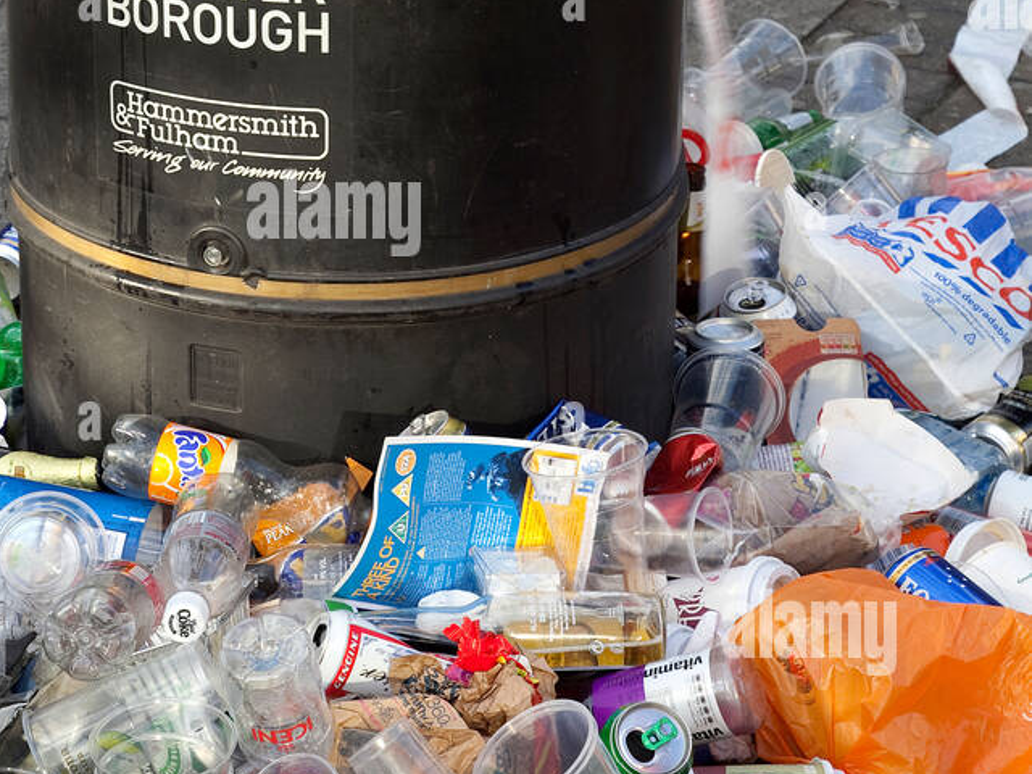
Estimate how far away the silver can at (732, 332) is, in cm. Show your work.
Edge pixels: (692, 336), (764, 336)
True size ≈ 12.4 cm
Size in the image = 764 - 692 = 72 px
Focal length ≈ 2440 px
Distance = focal length · true size / size in the image = 2440 · 12.4 / 72 = 420.2 cm
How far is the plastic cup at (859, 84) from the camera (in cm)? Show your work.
Edge pixels: (813, 81), (906, 81)
True size ≈ 20.3 cm
Size in the image = 906 - 813 = 93 px
Distance = focal length · true size / size in the image = 2440 · 20.3 / 93 = 532.6 cm
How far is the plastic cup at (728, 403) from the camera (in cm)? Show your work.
Edge pixels: (729, 351), (729, 471)
True size ≈ 20.4 cm
Size in the image = 471 - 351 = 120 px
Distance = focal length · true size / size in the image = 2440 · 20.4 / 120 = 414.8 cm
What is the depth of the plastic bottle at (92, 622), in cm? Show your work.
Edge pixels: (55, 667), (150, 575)
True size ≈ 19.1 cm
Size in the image = √((150 - 55)² + (667 - 575)²) = 132 px
Distance = focal length · true size / size in the image = 2440 · 19.1 / 132 = 353.1 cm
